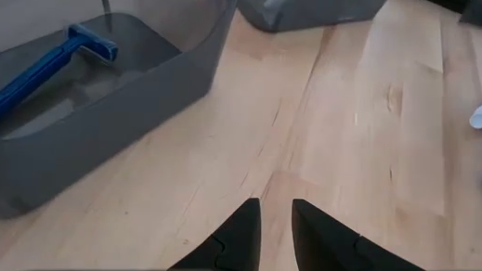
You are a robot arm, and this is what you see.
Q: From fingertips to the grey bin @ (278, 11), what's the distance? Use m. Roughly is fine. Number only.
A: 0.25
